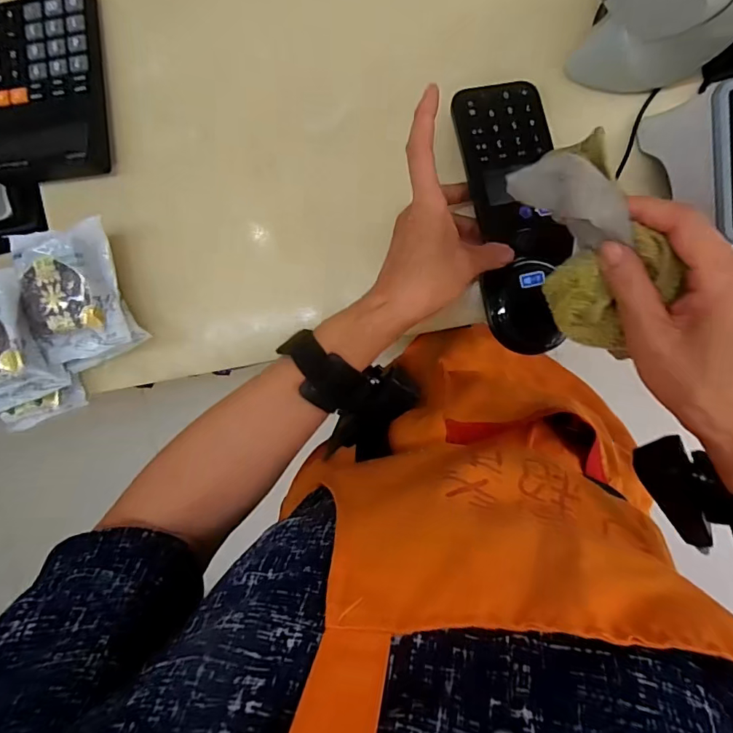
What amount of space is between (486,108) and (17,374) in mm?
457

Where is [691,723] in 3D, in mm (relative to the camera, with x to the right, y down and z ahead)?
(106, 115, 155)

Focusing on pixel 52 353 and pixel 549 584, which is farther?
pixel 52 353

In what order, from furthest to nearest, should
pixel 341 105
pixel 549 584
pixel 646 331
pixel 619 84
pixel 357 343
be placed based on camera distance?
pixel 341 105 → pixel 619 84 → pixel 357 343 → pixel 646 331 → pixel 549 584

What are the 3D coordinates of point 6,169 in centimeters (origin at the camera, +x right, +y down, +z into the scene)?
(-32.9, -18.4, 46.1)

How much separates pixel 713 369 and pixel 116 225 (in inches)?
19.68

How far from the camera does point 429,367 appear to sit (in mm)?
528

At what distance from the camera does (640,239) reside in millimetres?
249

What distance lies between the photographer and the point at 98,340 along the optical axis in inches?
18.03

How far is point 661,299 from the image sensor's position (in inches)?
9.81

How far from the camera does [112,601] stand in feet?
0.824

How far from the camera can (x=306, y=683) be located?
0.168 meters

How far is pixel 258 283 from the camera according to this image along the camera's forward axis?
471 millimetres

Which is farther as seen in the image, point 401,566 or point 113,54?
point 113,54

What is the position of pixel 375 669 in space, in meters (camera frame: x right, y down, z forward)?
(0.004, 0.102, 0.170)

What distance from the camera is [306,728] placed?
0.155 m

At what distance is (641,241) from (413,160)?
0.523 ft

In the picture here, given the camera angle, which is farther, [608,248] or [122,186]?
[122,186]

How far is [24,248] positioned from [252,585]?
398 mm

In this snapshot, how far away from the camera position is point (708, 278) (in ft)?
0.730

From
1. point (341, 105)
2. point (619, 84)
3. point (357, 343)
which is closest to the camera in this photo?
point (357, 343)

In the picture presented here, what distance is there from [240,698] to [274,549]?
68 millimetres

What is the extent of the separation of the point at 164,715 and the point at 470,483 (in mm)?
171
